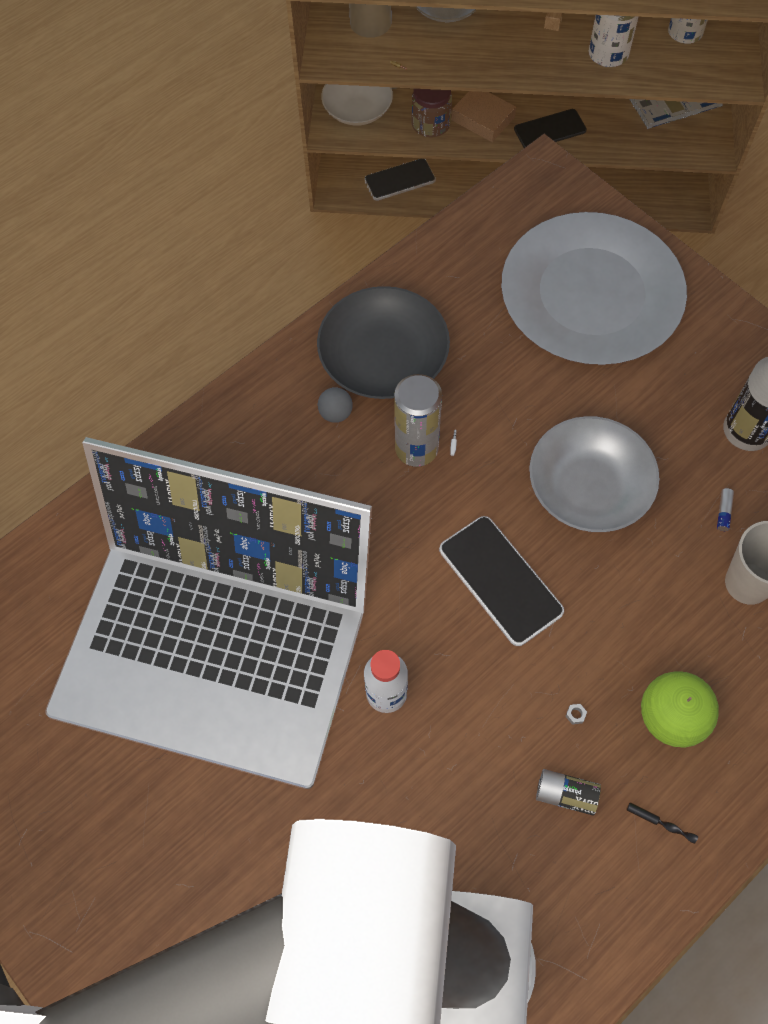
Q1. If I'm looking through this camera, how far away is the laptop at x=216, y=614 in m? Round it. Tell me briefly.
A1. 1.2 metres or so.

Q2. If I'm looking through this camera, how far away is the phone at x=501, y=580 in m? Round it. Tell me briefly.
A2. 1.2 metres or so.

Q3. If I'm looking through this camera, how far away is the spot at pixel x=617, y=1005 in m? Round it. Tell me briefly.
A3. 1.0 metres or so.

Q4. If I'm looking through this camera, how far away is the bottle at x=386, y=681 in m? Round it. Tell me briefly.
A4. 1.1 metres or so.

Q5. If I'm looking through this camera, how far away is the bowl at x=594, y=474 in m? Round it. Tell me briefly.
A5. 1.3 metres or so.

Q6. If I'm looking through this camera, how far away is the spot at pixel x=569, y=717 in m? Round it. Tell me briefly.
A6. 1.2 metres or so.

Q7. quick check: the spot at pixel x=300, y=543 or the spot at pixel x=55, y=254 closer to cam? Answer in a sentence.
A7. The spot at pixel x=300, y=543 sits closer.

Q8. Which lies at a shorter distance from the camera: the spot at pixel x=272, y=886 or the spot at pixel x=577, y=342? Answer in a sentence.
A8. The nearer one is the spot at pixel x=272, y=886.

